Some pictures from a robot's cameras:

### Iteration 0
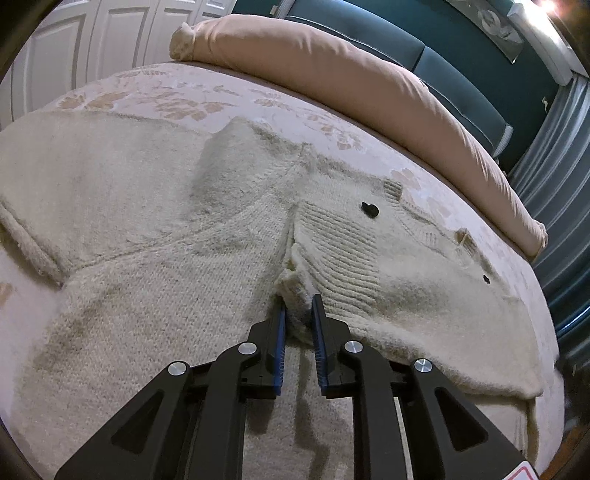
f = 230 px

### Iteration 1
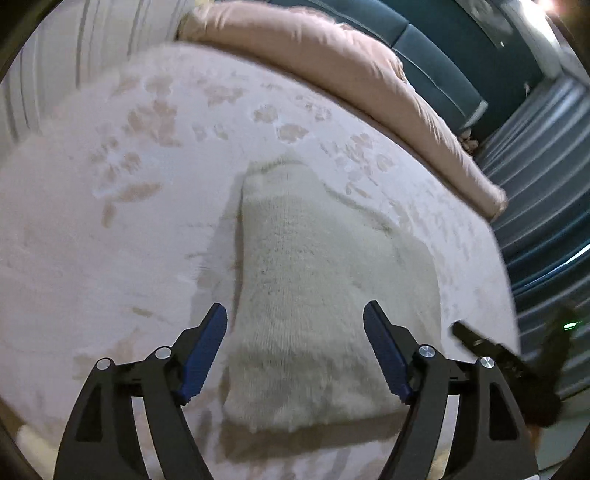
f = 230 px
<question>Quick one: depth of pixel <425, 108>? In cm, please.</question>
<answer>roughly 61.8 cm</answer>
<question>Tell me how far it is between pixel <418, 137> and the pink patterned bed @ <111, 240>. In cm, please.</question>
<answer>roughly 89.7 cm</answer>
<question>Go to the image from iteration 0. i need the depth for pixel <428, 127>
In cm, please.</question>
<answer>roughly 46.1 cm</answer>
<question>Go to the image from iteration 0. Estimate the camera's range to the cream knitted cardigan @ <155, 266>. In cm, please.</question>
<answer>roughly 9.4 cm</answer>
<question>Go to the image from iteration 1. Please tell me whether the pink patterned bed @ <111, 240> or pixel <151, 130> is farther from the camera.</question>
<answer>pixel <151, 130></answer>
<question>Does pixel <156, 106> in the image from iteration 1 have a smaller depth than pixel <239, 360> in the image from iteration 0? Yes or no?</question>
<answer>no</answer>
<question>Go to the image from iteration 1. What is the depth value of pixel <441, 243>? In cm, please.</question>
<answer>roughly 47.6 cm</answer>
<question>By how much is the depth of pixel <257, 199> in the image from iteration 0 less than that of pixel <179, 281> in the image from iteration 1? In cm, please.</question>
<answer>3.4 cm</answer>
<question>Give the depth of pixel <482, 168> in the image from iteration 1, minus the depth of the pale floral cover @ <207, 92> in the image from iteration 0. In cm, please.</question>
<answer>119.2 cm</answer>
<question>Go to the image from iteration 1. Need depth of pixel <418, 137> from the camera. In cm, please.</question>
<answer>roughly 67.8 cm</answer>
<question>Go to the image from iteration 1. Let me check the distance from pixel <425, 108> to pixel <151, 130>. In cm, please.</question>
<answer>roughly 84.6 cm</answer>
